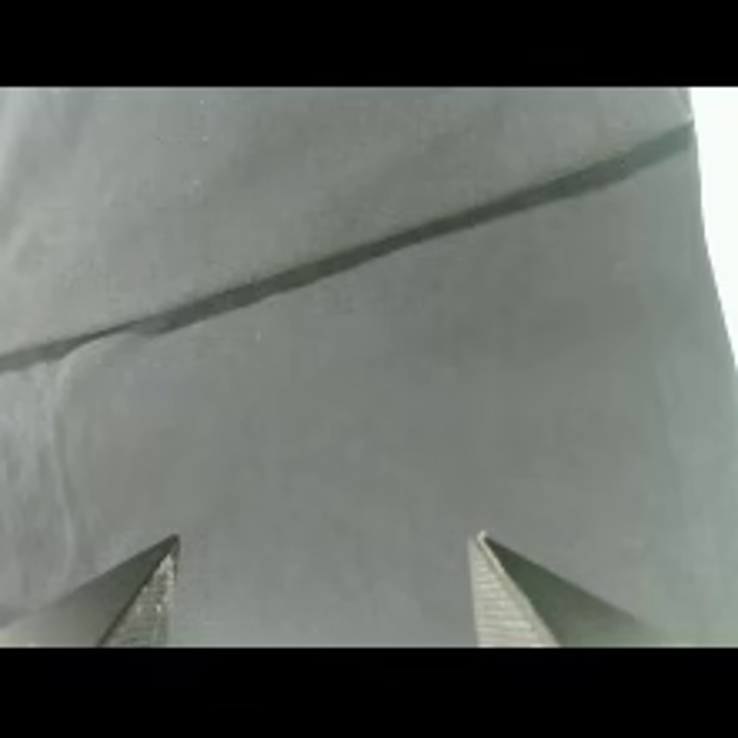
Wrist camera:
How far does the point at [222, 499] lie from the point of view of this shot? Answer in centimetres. Close to 34.4 cm.
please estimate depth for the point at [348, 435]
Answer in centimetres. 29.1 cm.
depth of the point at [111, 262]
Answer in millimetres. Roughly 355 mm.
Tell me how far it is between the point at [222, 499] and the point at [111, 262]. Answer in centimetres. About 12.3 cm.
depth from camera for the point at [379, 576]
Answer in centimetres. About 29.5 cm from the camera.
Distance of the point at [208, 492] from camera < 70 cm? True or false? True.
